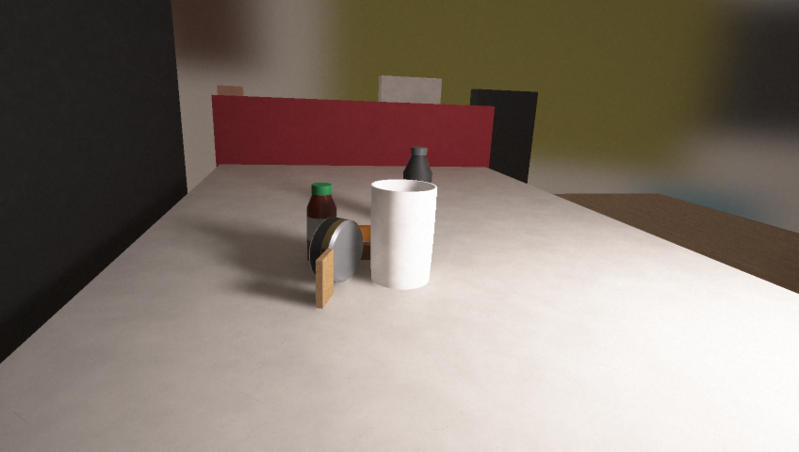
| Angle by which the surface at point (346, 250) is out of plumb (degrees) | 0 |
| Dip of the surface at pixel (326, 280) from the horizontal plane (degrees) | 90 |
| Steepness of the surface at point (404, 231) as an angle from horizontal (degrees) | 89 |
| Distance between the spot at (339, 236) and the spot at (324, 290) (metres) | 0.077 |
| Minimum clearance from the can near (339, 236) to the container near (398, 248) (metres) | 0.013 |
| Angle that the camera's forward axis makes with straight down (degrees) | 74 |
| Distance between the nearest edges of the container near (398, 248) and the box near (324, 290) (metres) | 0.063 |
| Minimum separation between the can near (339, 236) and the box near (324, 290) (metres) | 0.005 |
